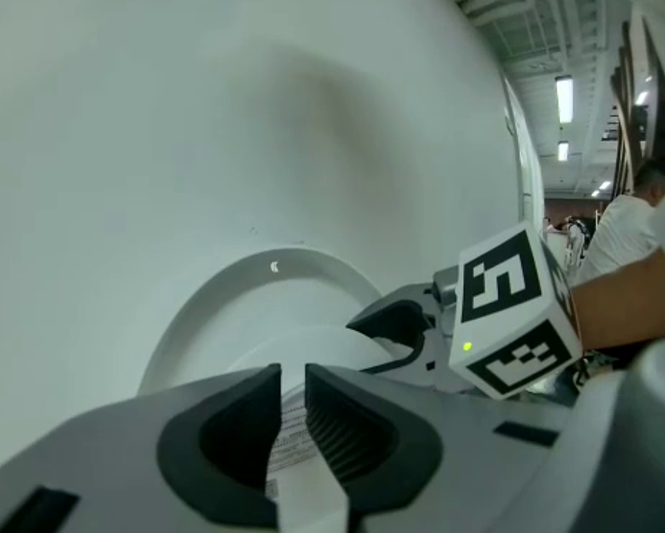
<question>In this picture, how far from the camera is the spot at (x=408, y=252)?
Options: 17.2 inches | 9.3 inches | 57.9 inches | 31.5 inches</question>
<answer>17.2 inches</answer>
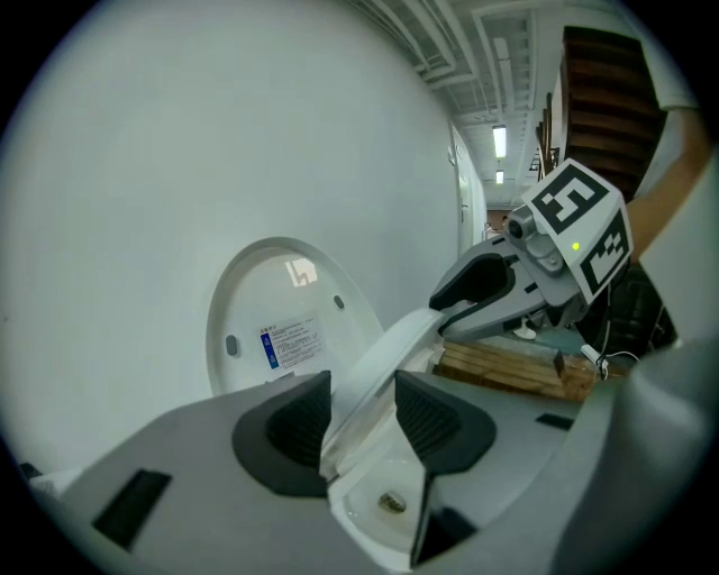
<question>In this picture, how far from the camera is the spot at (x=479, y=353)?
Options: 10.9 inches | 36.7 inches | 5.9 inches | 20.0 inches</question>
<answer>36.7 inches</answer>
